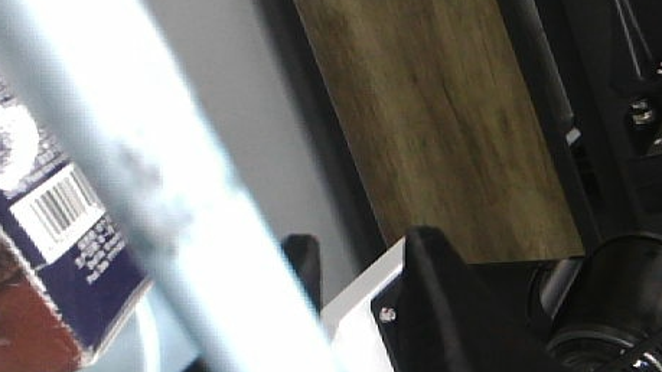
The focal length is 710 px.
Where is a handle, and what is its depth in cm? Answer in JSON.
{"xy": [131, 160], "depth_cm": 5.3}
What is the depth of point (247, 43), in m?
1.383
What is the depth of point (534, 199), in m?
1.136
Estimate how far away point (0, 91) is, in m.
0.189
